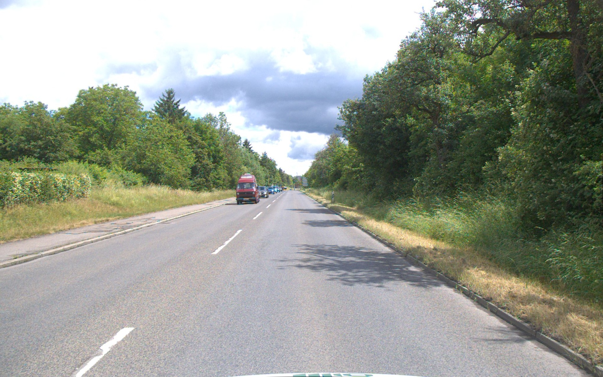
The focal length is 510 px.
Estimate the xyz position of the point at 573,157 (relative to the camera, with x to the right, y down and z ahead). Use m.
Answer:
(5.91, -0.59, 11.24)

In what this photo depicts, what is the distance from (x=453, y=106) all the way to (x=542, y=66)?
13.4 m

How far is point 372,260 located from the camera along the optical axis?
34.9 feet

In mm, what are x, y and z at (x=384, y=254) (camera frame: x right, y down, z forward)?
(1759, 1496, 11479)

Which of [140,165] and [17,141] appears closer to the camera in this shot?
[17,141]

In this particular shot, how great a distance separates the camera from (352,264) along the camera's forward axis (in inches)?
400

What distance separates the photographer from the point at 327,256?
11105mm

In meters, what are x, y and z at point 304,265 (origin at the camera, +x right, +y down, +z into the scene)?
(-0.04, 1.47, 9.79)

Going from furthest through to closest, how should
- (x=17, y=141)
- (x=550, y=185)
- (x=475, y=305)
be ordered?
(x=17, y=141) → (x=550, y=185) → (x=475, y=305)

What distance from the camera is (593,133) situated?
10655 mm

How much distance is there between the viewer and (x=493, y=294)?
6.76 meters

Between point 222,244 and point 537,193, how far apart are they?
25.3 feet

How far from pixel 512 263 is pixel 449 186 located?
1237cm

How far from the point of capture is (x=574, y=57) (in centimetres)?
1106

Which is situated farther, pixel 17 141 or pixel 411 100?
pixel 17 141

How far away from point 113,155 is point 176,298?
190ft

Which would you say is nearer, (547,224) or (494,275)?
(494,275)

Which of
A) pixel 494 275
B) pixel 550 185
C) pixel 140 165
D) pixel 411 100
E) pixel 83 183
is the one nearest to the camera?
pixel 494 275

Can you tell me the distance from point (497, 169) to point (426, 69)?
5438 mm

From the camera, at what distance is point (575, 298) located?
695 cm

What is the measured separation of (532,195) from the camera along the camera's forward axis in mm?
11978

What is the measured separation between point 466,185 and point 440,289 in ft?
44.2

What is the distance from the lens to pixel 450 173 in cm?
2143
